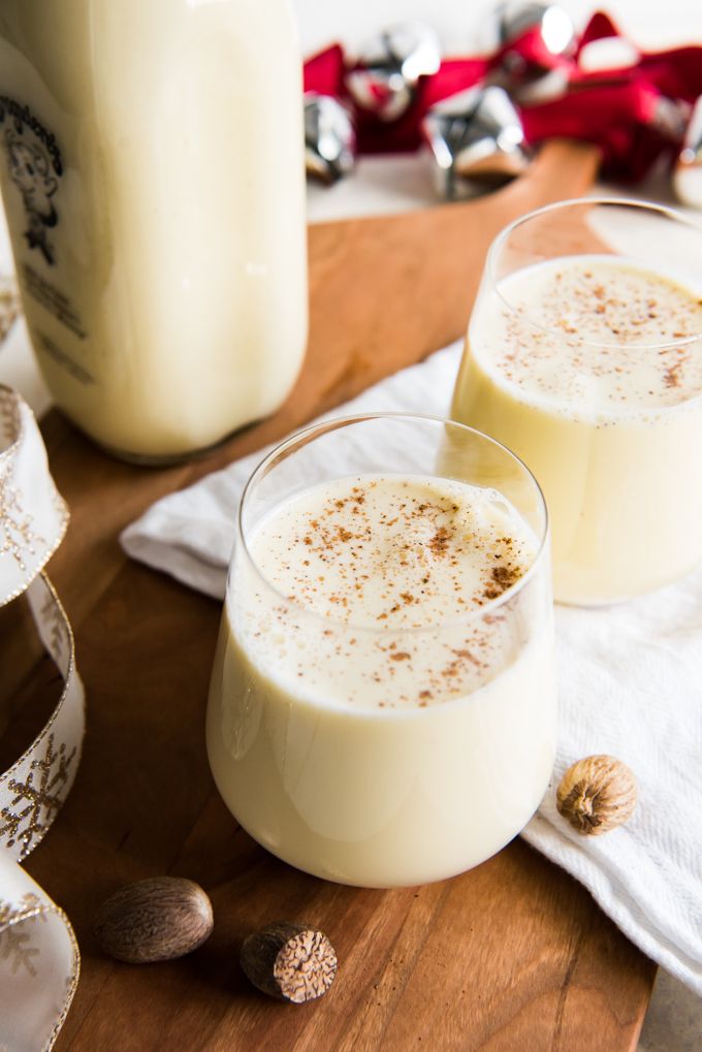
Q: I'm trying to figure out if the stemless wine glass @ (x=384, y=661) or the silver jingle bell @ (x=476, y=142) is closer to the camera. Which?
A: That would be the stemless wine glass.
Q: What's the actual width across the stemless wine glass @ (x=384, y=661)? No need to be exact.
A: I'd estimate 3 inches.
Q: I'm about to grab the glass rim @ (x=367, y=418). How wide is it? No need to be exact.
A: It measures about 3 inches.
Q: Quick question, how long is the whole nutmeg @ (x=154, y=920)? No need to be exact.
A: Best guess, 1 inch.
